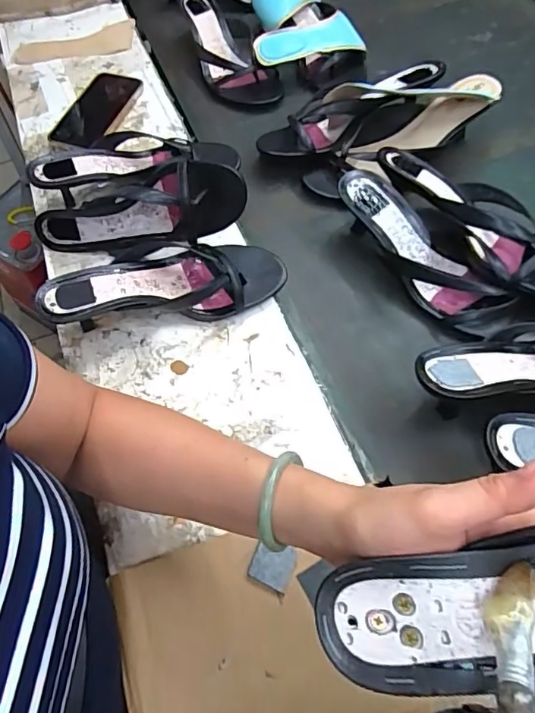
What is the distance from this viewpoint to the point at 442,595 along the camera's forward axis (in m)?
0.281

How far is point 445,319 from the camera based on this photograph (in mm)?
557

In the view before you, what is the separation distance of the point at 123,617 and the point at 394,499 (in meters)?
0.261

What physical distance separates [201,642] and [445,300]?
0.396 metres

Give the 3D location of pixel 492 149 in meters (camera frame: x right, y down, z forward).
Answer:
(0.286, -0.277, 0.700)

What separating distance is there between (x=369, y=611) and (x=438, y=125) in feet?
1.814

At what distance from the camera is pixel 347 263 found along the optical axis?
60.6 centimetres

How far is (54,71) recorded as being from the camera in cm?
72.6

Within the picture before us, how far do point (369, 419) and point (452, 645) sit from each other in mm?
269

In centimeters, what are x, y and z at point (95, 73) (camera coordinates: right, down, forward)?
(-26.8, -44.2, 71.4)

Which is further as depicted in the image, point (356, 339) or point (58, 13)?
point (58, 13)

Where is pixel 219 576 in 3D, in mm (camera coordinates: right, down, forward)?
(-43, 170, 431)

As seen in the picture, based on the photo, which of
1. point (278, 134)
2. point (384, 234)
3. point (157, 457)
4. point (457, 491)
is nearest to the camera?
point (457, 491)

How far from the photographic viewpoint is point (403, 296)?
589 mm

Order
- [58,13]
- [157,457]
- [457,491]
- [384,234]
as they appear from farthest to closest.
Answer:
[58,13]
[384,234]
[157,457]
[457,491]

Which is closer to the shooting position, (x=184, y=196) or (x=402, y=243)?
(x=184, y=196)

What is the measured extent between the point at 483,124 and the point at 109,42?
0.580 metres

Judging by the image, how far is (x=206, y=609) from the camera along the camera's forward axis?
424 millimetres

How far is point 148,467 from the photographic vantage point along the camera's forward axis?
354 mm

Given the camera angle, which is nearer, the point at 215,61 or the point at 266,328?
the point at 266,328

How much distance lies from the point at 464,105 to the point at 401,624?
0.582 metres

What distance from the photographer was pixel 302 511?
31.5cm

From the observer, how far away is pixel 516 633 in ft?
0.826
